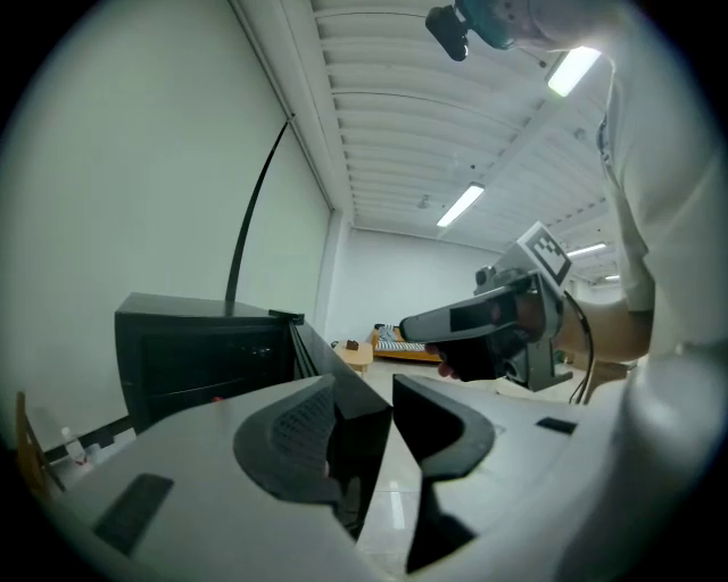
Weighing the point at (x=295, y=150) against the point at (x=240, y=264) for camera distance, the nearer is the point at (x=240, y=264).
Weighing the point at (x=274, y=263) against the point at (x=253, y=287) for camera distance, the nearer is the point at (x=253, y=287).
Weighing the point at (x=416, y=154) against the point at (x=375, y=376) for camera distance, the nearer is the point at (x=416, y=154).
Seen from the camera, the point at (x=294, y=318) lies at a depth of 0.42 metres.
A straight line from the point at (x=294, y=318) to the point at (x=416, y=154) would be 2.37 metres long.
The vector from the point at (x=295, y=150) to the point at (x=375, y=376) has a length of 3.09 metres.
